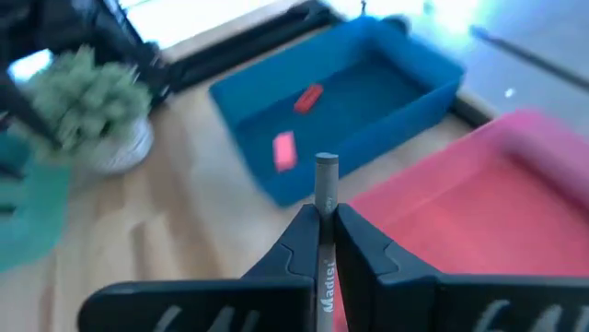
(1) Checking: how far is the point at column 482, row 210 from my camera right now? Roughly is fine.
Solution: Around 29 centimetres
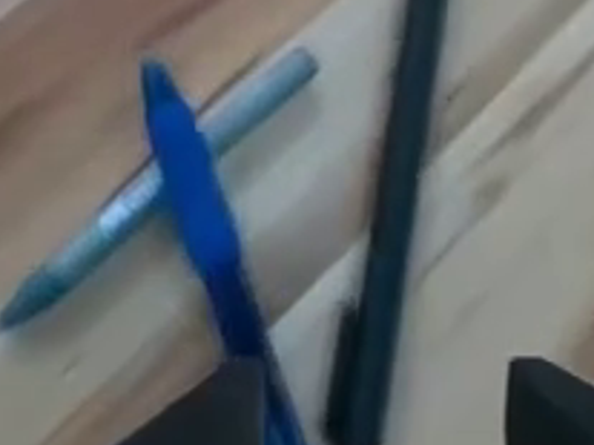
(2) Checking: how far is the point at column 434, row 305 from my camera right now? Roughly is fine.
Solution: Around 22 centimetres
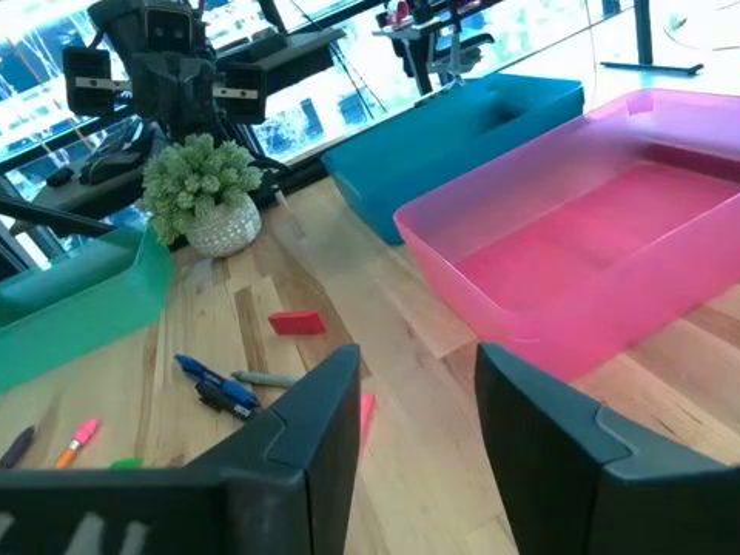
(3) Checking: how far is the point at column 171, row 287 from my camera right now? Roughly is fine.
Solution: Around 61 centimetres
